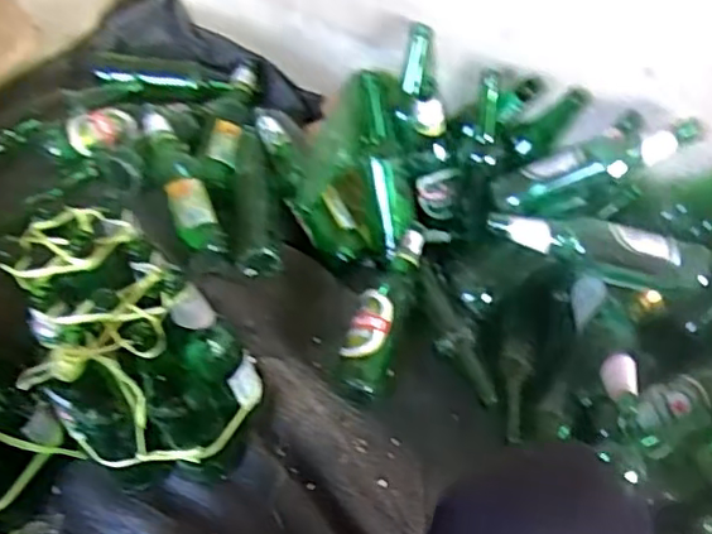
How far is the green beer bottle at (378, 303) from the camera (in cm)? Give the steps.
Opposite edges: (412, 225), (361, 404)
Physical size ≈ 24.5 cm
Apparent size = √((412 − 361)² + (404 − 225)²) = 186 px
Focal length ≈ 760 px
Depth = focal length × physical size ÷ apparent size = 760 × 24.5 ÷ 186 = 100.1 cm
